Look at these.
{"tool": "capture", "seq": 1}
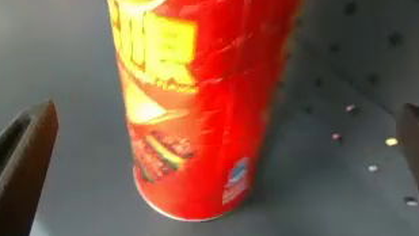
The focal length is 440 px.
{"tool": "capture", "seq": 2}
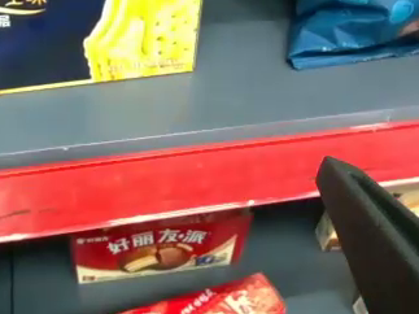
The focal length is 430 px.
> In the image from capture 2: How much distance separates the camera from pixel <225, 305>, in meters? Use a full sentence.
The depth at pixel <225, 305> is 0.466 meters.
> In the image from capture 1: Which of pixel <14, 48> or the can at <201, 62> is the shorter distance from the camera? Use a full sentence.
Of the can at <201, 62> and pixel <14, 48>, the one nearer the lens is the can at <201, 62>.
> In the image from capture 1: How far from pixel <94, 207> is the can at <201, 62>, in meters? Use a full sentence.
The segment joining the can at <201, 62> and pixel <94, 207> has a length of 0.142 meters.
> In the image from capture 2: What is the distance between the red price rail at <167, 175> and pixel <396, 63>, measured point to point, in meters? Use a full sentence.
The distance from the red price rail at <167, 175> to pixel <396, 63> is 0.193 meters.
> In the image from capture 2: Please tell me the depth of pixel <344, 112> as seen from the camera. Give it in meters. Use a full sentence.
Pixel <344, 112> sits 0.271 meters from the camera.
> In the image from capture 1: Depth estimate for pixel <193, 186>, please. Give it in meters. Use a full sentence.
Pixel <193, 186> is at a depth of 0.213 meters.
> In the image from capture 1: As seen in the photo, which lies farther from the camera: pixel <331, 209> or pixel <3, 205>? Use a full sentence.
Comparing pixel <331, 209> with pixel <3, 205>, the object at greater depth is pixel <331, 209>.
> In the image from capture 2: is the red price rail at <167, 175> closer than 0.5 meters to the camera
yes
